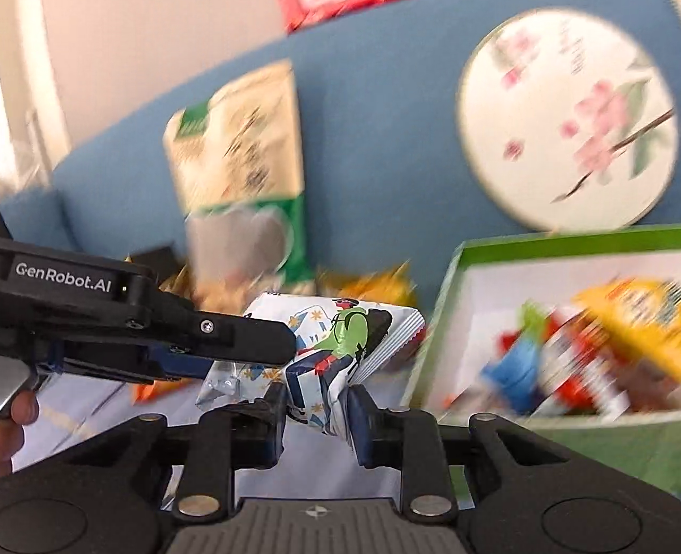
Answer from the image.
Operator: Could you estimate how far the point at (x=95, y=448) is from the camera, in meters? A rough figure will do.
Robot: 0.06
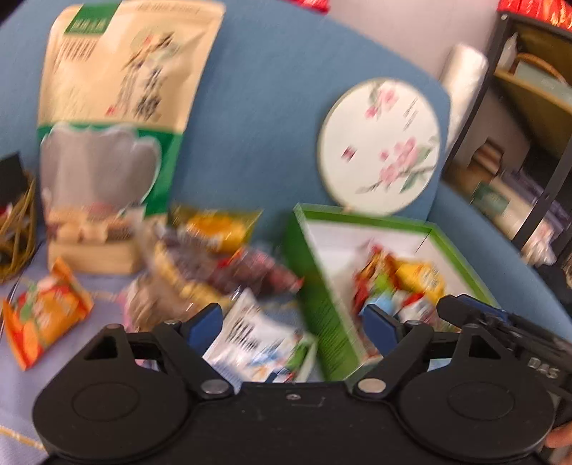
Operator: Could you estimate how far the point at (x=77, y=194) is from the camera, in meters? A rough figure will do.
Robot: 0.18
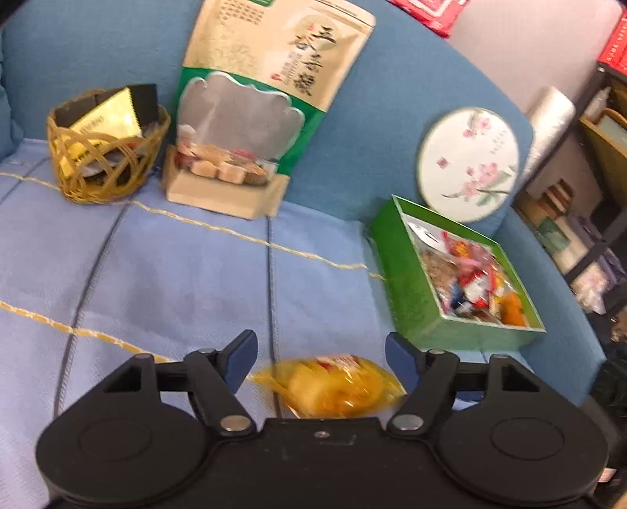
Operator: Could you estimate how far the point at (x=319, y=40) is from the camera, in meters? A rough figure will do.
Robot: 0.25
